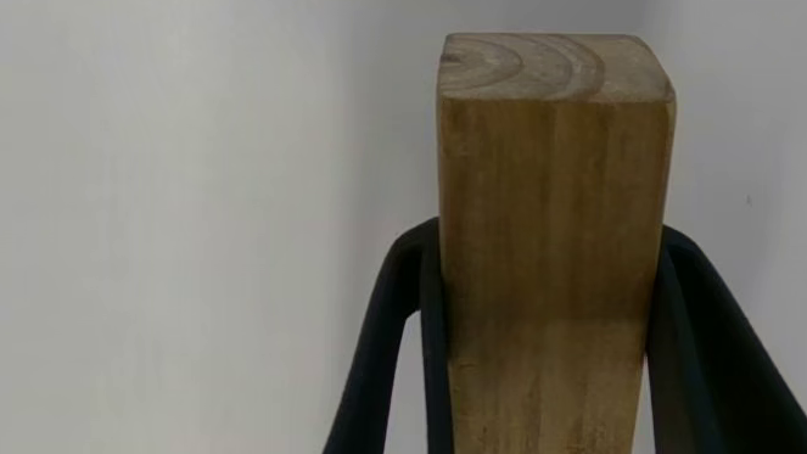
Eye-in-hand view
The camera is 180 millimetres above the tabletop.
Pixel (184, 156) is 0 millimetres above the tabletop.
